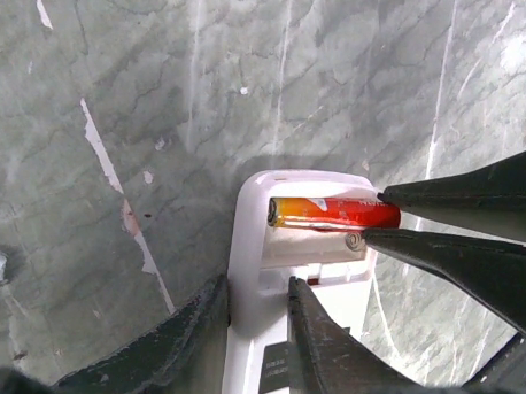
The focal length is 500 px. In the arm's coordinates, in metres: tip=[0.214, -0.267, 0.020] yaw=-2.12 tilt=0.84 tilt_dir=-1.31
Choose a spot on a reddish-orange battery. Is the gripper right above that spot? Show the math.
Reddish-orange battery: pixel (319, 214)
Going straight down, the gripper lands at: (256, 286)
Gap right in the image: about 0.019 m
Gap up in the image: about 0.020 m
Image right, in the arm's axes = (cos(yaw), sin(yaw)) = (cos(-2.12), sin(-2.12)) = (-0.522, -0.853)
Image up, in the arm's axes = (-sin(yaw), cos(yaw)) = (0.853, -0.522)
Move = gap right * image right + gap up * image up = 0.019 * (-0.522, -0.853) + 0.020 * (0.853, -0.522) = (0.007, -0.027) m
Target = tip + move = (0.214, -0.267) + (0.007, -0.027) = (0.221, -0.294) m
Length of the move = sqrt(0.007^2 + (-0.027)^2) = 0.028 m
Lined up (within 0.02 m)? 0.028 >= 0.02, so no
